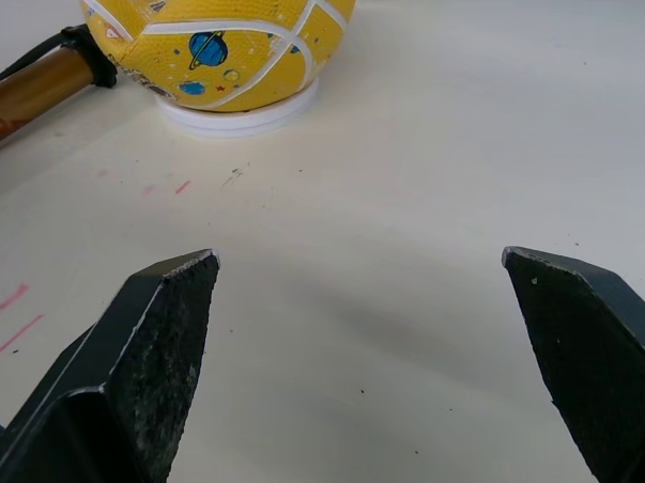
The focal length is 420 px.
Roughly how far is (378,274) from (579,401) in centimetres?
11.9

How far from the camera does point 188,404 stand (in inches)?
3.17

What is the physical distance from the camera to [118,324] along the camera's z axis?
0.210ft

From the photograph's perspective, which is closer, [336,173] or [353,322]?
[353,322]

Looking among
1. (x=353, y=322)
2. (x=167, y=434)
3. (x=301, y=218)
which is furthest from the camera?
(x=301, y=218)

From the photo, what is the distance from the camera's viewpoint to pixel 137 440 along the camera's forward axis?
0.203 ft

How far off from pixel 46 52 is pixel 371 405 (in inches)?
13.60

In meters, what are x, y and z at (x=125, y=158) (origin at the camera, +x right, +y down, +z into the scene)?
(-0.125, -0.052, 0.265)

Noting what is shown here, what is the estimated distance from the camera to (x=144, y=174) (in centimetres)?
25.5

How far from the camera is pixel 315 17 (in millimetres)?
217

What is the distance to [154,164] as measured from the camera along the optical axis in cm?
26.1

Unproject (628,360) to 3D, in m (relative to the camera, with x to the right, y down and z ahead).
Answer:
(0.045, 0.018, 0.062)

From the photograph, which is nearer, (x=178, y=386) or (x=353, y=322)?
(x=178, y=386)

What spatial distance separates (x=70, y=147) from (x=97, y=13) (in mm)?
87

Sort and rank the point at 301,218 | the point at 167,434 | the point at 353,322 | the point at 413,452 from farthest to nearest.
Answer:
the point at 301,218, the point at 353,322, the point at 413,452, the point at 167,434

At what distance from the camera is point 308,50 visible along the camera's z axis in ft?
0.763

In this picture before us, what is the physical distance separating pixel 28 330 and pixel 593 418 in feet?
0.691

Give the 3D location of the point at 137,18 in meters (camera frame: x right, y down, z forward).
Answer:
(-0.108, -0.130, 0.241)

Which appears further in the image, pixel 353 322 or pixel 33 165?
pixel 33 165

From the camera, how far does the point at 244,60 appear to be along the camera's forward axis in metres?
0.221

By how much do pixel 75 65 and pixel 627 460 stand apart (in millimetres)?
354

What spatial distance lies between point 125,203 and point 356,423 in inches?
6.99

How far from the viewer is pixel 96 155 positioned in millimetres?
268
